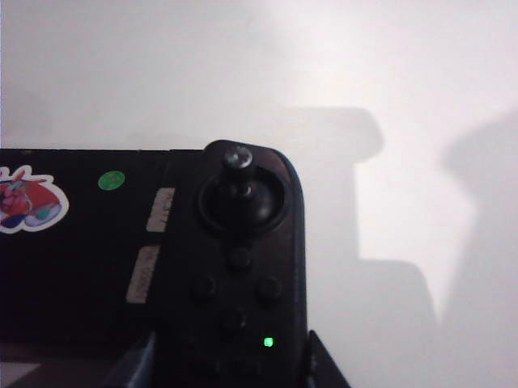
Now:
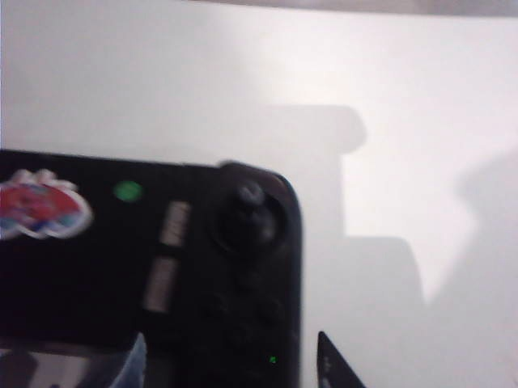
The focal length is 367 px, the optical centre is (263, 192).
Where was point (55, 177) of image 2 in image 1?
[32, 171]
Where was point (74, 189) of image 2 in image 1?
[54, 182]
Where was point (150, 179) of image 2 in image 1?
[134, 167]
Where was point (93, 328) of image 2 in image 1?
[69, 328]
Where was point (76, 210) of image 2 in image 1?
[54, 203]
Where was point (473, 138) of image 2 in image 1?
[487, 109]
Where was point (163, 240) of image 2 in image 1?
[149, 228]
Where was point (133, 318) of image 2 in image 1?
[115, 314]
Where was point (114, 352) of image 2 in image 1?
on the gripper
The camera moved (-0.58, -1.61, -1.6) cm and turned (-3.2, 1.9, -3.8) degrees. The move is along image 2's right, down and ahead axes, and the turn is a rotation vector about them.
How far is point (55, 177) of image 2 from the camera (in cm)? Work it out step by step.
Match in image 1: (32, 171)
Lens distortion: small
Corrected for the turn = (32, 171) rotated by (3.2, -1.9, 3.8) degrees = (16, 134)
Parallax in y = 134 - 177 = -43 px
Pixels from centre = 134 - 192 = -58 px
Depth = (focal length · move down - pixels from centre · move ahead) / parallax = (367 · (-1.61) - (-58) · (-1.6)) / (-43) = (-590.87 - 92.8) / (-43) = -683.67 / (-43) = 15.9 cm
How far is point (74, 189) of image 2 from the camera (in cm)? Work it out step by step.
Match in image 1: (54, 182)
Lens distortion: small
Corrected for the turn = (54, 182) rotated by (3.2, -1.9, 3.8) degrees = (38, 146)
Parallax in y = 146 - 189 = -43 px
Pixels from centre = 146 - 192 = -46 px
Depth = (focal length · move down - pixels from centre · move ahead) / parallax = (367 · (-1.61) - (-46) · (-1.6)) / (-43) = (-590.87 - 73.6) / (-43) = -664.47 / (-43) = 15.5 cm
